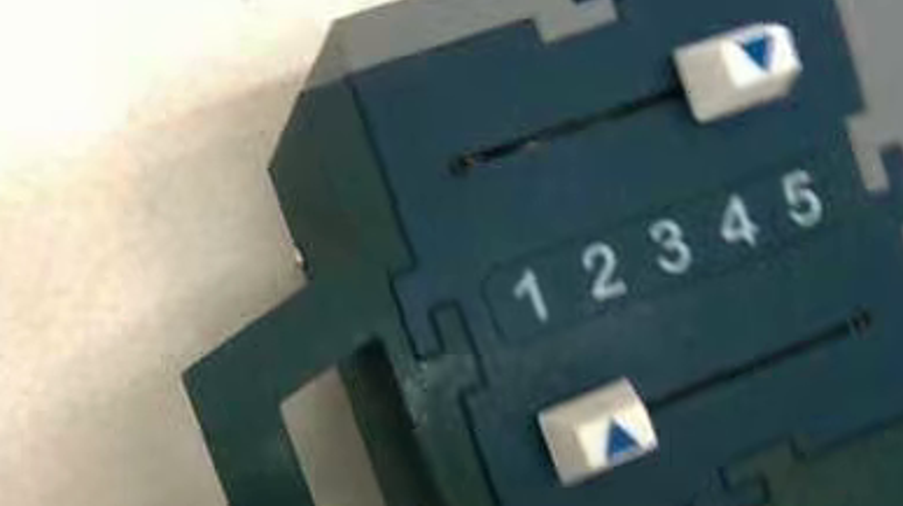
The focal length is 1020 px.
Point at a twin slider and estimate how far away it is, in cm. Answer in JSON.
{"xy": [736, 73], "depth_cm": 18.4}
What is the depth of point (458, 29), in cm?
19.0
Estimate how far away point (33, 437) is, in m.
0.263
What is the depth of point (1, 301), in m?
0.260
